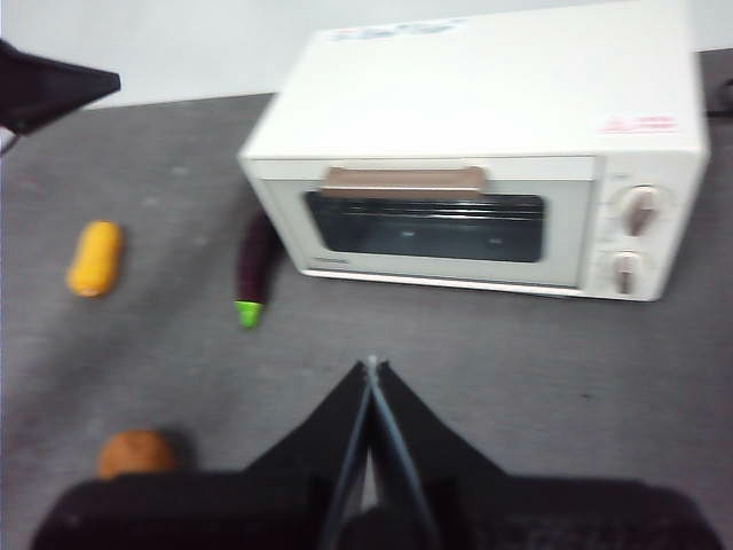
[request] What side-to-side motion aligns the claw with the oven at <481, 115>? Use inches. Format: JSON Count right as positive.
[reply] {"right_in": 3.3}
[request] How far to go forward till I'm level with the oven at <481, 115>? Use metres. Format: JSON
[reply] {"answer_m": 0.330}
